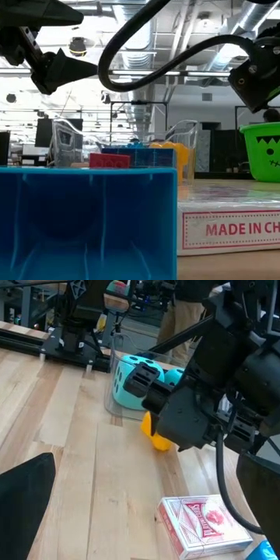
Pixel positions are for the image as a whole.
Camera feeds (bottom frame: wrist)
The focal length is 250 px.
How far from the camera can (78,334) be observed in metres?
0.560

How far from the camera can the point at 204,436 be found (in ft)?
0.890

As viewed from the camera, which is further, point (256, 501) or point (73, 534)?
point (73, 534)

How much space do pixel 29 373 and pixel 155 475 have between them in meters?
0.329

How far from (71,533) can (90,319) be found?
1.428 ft

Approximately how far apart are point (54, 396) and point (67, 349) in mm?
175

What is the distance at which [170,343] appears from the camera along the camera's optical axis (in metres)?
0.580

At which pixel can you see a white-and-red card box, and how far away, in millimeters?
(198,525), 282 millimeters

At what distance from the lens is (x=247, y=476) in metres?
0.102

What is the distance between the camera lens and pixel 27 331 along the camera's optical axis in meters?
0.690

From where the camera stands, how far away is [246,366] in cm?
23.5

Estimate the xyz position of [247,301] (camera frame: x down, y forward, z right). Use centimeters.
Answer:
(-10.4, 22.5, 9.3)

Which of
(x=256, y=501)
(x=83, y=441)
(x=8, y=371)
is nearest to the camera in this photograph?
(x=256, y=501)

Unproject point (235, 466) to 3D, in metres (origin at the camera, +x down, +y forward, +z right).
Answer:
(0.080, 0.440, 0.163)

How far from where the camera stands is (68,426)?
0.391 meters

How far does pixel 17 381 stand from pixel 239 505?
0.427 metres

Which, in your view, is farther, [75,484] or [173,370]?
[173,370]

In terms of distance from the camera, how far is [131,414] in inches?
18.88
